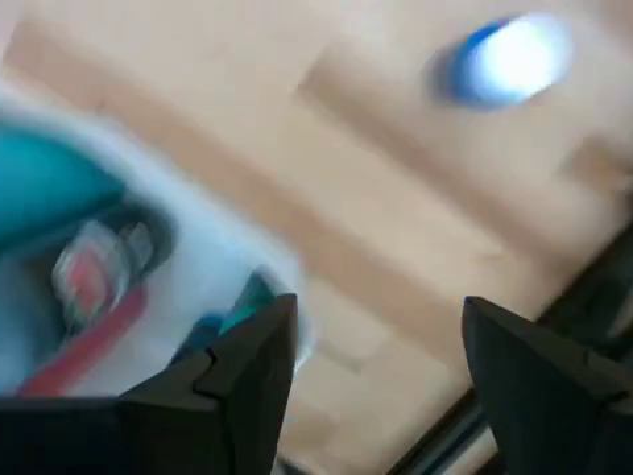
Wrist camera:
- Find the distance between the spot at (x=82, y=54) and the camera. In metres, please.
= 0.258
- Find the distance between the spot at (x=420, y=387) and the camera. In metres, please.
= 0.305
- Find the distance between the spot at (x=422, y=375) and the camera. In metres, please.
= 0.302
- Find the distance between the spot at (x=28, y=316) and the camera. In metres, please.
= 0.160
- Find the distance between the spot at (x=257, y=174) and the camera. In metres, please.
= 0.270
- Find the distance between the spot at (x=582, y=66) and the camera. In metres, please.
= 0.235
